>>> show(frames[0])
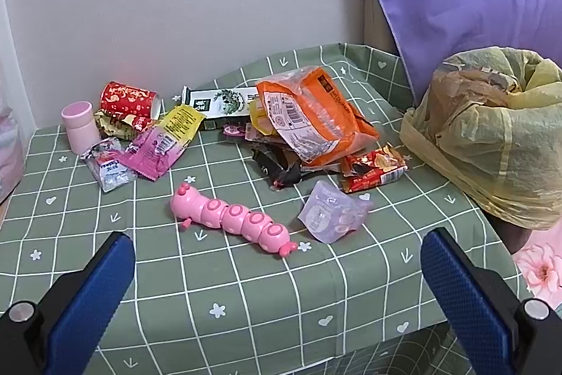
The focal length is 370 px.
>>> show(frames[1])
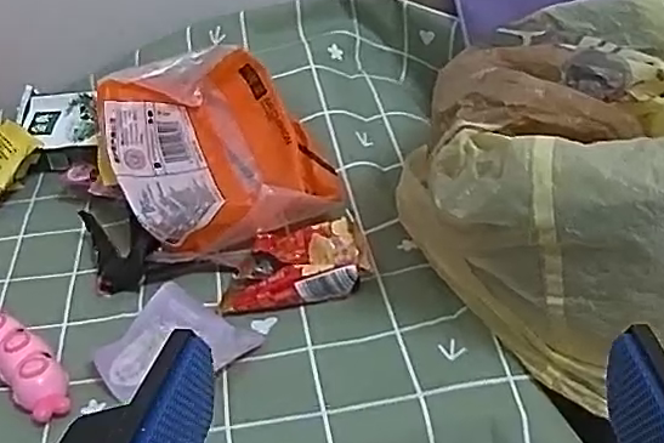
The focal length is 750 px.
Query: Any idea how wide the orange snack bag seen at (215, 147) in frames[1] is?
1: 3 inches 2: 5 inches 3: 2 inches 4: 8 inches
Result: 2: 5 inches
